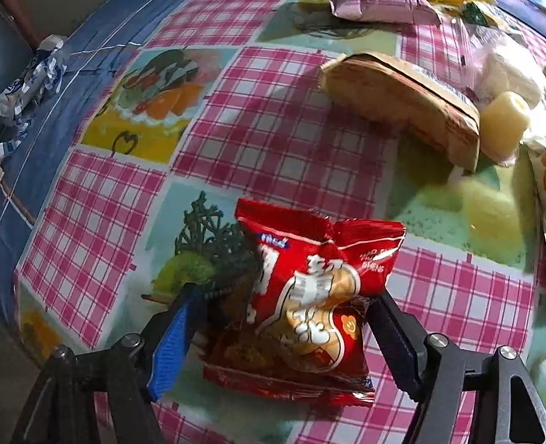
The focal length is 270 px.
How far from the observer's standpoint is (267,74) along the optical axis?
17.0 cm

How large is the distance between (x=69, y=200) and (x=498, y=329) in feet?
1.011

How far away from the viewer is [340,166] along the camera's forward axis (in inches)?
5.58

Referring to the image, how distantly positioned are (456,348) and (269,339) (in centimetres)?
6.3

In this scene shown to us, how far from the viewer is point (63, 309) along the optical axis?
0.450ft

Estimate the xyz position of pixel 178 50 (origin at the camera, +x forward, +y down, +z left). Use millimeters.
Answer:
(199, -159, 89)

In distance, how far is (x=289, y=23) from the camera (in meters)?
0.187

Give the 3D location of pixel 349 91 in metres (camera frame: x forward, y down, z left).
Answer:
(0.123, -0.068, -0.039)

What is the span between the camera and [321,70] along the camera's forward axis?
0.397 feet

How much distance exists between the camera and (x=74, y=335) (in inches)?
5.10

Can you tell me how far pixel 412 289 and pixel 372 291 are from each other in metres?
0.045

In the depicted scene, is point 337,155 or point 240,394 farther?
point 337,155

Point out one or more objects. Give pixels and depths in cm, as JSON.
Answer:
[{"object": "red snack packet", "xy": [305, 297], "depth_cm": 8.3}]

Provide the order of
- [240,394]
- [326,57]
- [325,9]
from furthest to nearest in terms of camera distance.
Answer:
[325,9] > [326,57] > [240,394]

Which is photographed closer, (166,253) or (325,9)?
(166,253)

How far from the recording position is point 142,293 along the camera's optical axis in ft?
0.449

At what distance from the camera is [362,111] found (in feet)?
0.439

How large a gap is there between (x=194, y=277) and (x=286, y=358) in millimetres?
70
